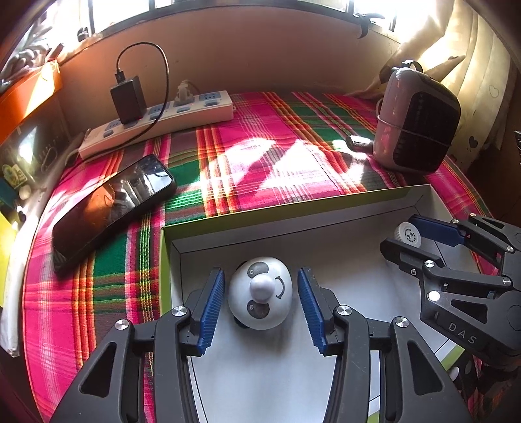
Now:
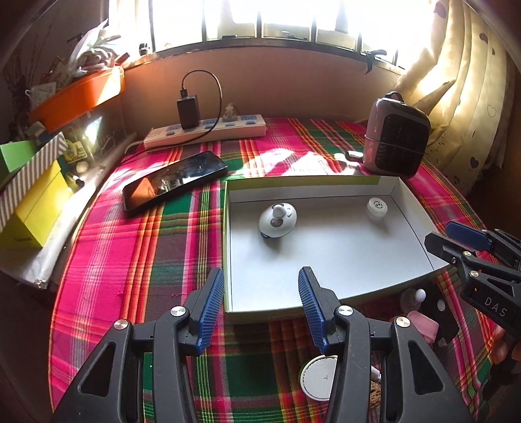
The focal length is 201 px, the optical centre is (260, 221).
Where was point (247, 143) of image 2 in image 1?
[207, 133]
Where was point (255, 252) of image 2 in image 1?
[229, 349]
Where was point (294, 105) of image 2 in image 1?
[270, 75]
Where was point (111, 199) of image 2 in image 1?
[44, 245]
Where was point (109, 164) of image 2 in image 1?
[51, 184]
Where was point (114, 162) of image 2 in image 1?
[55, 180]
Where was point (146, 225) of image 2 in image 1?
[79, 293]
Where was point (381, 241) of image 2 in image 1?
[411, 291]
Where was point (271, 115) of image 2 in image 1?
[240, 89]
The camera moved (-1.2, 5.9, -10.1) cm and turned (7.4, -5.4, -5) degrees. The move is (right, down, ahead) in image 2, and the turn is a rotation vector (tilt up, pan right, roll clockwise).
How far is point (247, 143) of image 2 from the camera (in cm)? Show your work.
Match in image 1: (207, 133)
Lens distortion: too large to triangulate
Estimated depth ≈ 35.4 cm
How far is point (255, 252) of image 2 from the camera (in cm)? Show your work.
Match in image 1: (229, 349)
Lens distortion: too large to triangulate
Estimated depth ≈ 19.6 cm
